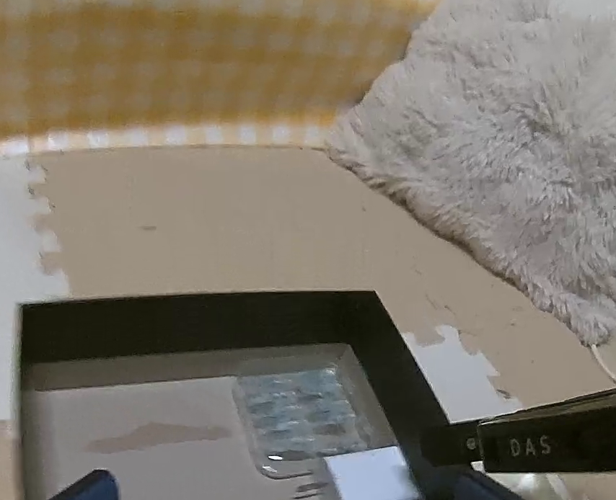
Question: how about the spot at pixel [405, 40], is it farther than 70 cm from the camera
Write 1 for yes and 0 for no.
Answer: 0

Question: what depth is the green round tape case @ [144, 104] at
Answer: Can't see any green round tape case

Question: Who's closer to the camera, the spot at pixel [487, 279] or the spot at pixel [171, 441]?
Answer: The spot at pixel [171, 441]

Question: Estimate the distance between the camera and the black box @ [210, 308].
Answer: 27.8 cm

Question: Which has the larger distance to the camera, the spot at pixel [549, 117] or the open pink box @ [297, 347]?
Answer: No open pink box in view

